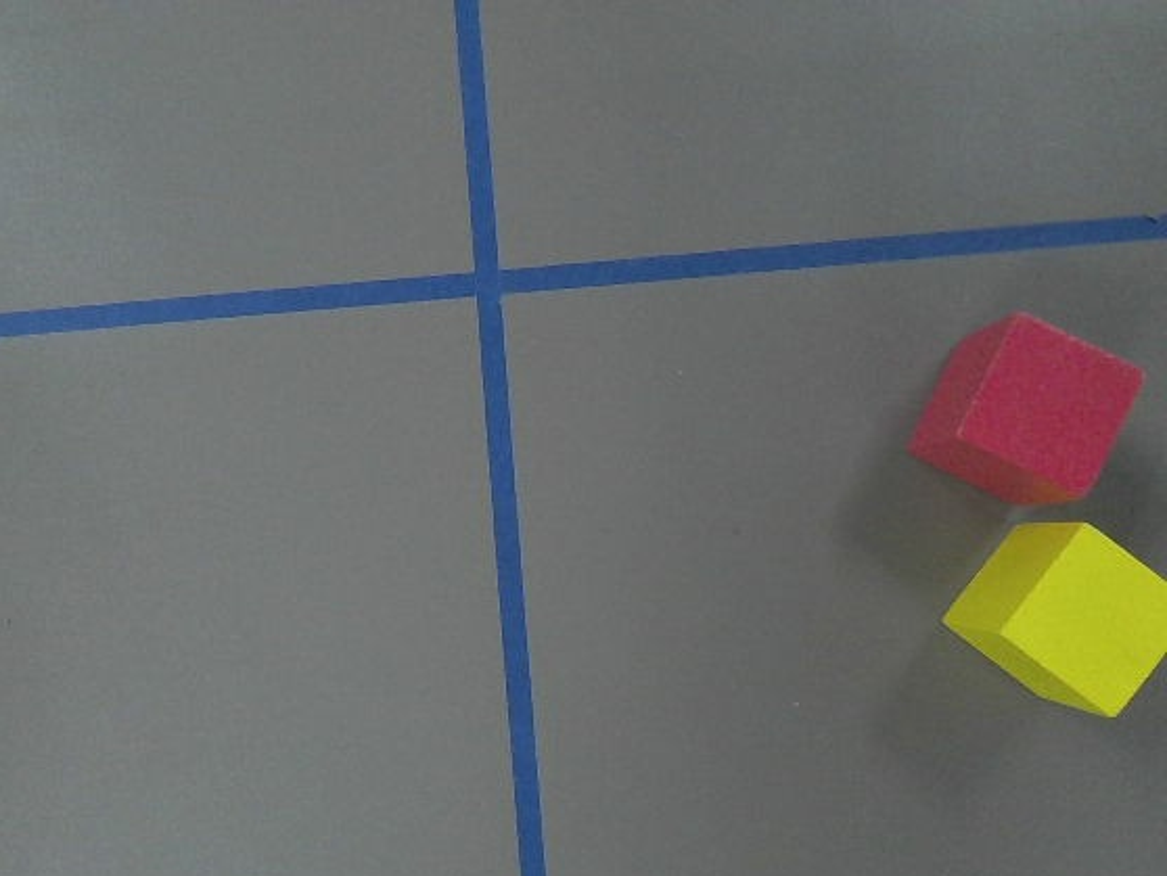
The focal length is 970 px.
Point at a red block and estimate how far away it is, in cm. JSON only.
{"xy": [1030, 406], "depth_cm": 33.5}
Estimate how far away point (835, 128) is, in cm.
39.0
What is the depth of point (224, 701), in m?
0.392
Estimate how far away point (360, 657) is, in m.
0.390
